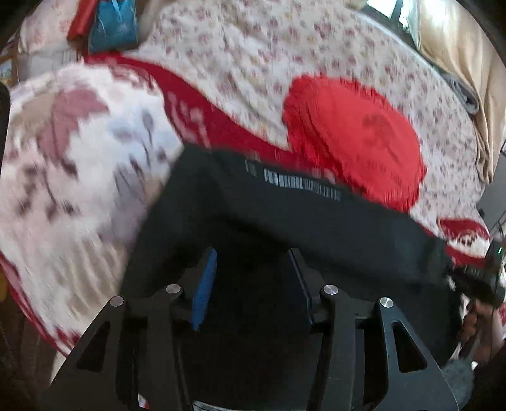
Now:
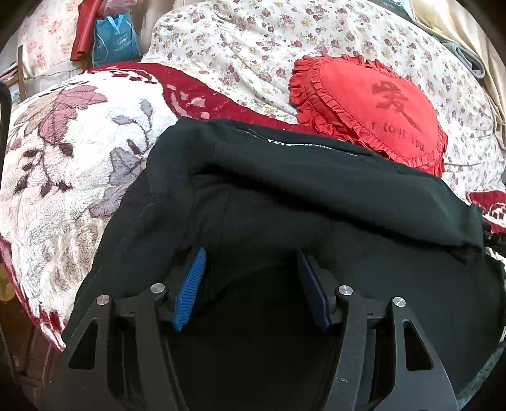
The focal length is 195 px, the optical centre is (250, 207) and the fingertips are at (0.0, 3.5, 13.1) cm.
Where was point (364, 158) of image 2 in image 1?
[346, 201]
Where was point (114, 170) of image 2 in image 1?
[119, 194]
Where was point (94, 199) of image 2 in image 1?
[103, 226]
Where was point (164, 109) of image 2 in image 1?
[165, 125]
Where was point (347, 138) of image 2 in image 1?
[332, 168]
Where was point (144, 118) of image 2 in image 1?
[145, 133]
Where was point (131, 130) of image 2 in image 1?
[133, 148]
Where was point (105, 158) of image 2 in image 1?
[110, 179]
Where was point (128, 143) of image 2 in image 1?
[131, 162]
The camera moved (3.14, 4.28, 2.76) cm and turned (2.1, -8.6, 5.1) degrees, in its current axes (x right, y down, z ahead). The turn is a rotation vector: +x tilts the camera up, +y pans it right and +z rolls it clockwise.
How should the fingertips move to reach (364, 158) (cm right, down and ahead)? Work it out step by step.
Same point in image 1: (346, 201)
Lens distortion: too large to triangulate
Depth ≈ 19.1 cm
Right of the camera ≈ 13.0 cm
Down from the camera ≈ -5.5 cm
From the fingertips = (right, down, depth) - fingertips = (13.0, -5.5, 19.1) - (0.0, 3.5, 13.1) = (13.0, -9.0, 6.0) cm
Would the fingertips close on that exact spot? no
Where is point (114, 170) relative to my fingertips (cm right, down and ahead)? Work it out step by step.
Same point in image 1: (119, 194)
Lens distortion: too large to triangulate
Depth ≈ 17.1 cm
Right of the camera ≈ -14.7 cm
Down from the camera ≈ -3.9 cm
From the fingertips = (right, down, depth) - fingertips = (-14.7, -3.9, 17.1) - (0.0, 3.5, 13.1) = (-14.7, -7.4, 4.0) cm
Would the fingertips close on that exact spot? no
